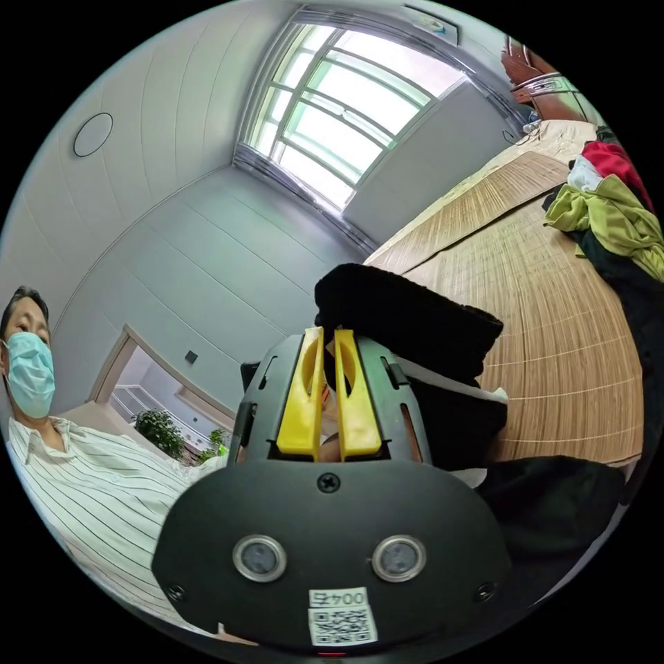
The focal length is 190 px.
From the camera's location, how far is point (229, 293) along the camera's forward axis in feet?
6.584

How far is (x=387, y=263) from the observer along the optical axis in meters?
1.311

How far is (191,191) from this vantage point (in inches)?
74.08

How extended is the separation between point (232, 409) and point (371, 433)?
2.165 m

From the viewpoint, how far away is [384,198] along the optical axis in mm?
2035

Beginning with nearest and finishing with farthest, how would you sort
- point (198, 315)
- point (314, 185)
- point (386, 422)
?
point (386, 422) < point (198, 315) < point (314, 185)

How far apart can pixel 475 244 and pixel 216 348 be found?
2258mm

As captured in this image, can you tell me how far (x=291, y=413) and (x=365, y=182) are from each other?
2770 mm

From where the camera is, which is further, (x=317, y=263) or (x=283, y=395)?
(x=317, y=263)

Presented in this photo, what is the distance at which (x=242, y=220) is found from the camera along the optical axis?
2.198 meters

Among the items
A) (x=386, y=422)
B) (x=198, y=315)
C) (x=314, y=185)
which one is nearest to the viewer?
(x=386, y=422)

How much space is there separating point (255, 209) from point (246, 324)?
1729 millimetres

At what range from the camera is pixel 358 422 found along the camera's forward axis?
0.067m

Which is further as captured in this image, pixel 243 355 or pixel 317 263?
pixel 317 263

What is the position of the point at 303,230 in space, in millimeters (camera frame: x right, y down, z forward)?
(-439, -1564, 2583)

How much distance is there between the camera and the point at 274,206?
2430 millimetres

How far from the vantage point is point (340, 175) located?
2.100 metres

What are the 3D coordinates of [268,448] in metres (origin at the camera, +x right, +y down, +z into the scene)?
(-0.022, 0.038, 0.058)

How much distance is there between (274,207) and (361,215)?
1294mm

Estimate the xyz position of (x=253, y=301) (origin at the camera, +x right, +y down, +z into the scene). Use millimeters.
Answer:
(-936, -407, 2117)

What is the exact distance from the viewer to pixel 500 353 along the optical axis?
11.73 inches

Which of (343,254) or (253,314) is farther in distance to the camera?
(343,254)

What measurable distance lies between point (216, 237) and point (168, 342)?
55.71 inches
